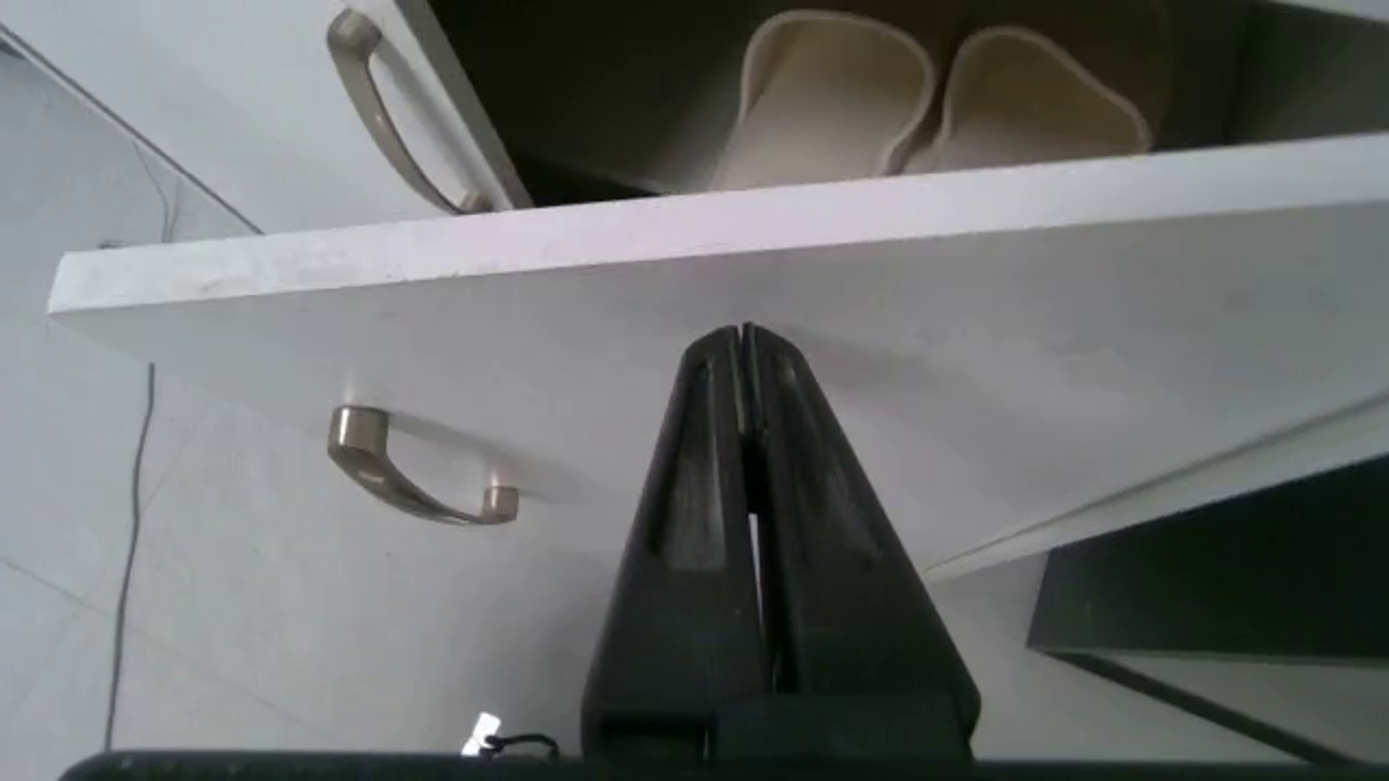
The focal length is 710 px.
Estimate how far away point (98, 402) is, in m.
1.164
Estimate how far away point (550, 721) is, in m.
0.928
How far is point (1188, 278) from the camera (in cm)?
14.0
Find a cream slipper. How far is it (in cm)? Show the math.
Position in the image: (808, 144)
Edge pixels: (742, 91), (914, 136)
Apparent span = √((914 - 742)² + (136 - 91)²) = 178 px
Actual span ≈ 9.3 cm
Distance from the camera = focal length · actual span / apparent span = 710 · 9.3 / 178 = 37.1 cm
